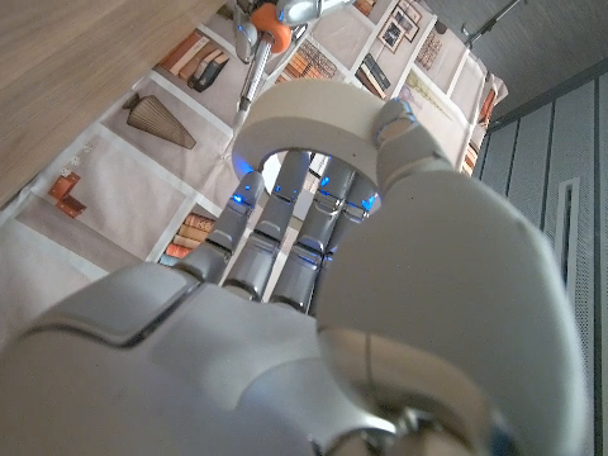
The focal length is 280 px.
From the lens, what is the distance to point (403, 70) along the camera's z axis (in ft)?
2.939

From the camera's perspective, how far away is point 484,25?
180.5 centimetres

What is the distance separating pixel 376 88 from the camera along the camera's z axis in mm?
828

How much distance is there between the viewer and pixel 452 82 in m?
0.992

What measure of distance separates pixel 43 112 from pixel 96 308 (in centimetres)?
47.2

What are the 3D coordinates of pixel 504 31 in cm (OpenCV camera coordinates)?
(122.4, -111.1, 179.3)

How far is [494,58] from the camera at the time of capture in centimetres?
190.9

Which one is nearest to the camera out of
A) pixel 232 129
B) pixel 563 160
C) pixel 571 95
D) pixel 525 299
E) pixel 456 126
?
pixel 525 299

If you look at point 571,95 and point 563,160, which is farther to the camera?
point 571,95

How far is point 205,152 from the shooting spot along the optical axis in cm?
57.1

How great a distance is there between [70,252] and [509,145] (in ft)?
7.863

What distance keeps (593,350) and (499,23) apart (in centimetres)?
172.7

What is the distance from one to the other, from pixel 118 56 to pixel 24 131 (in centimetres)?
17.5

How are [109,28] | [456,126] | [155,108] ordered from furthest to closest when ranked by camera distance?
[456,126] → [155,108] → [109,28]

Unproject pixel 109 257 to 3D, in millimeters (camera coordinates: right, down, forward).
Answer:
(-328, 47, 464)

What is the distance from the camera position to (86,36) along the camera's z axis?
37.0 centimetres

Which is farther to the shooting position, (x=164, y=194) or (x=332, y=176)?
(x=164, y=194)

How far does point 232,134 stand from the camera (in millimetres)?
604

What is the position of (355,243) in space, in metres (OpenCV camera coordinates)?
(0.011, 0.003, 0.064)

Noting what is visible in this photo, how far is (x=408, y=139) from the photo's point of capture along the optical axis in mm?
93

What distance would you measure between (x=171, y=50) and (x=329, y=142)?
620 mm

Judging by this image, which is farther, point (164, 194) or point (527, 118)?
point (527, 118)

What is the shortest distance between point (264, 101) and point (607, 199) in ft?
5.831
